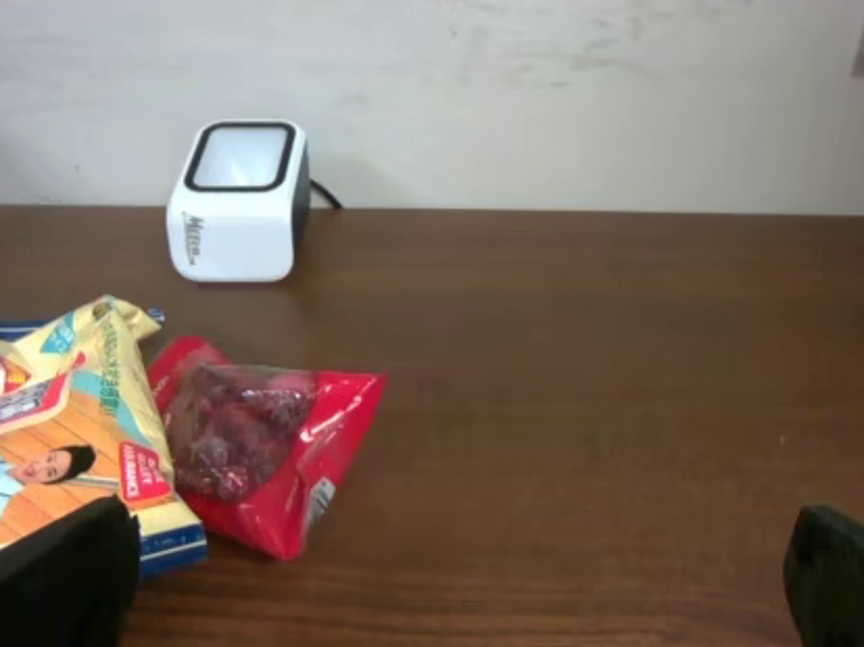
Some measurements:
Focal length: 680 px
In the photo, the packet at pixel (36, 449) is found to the left of the gripper.
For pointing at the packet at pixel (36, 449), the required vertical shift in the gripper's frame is down.
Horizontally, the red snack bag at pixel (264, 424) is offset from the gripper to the left.
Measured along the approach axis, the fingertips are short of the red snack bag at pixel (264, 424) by 17.6 centimeters.
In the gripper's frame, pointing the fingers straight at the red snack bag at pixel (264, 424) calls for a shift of 8.8 centimeters left and 10.9 centimeters down.
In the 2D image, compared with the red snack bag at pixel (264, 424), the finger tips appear lower.
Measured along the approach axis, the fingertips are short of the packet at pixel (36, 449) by 13.5 centimeters.
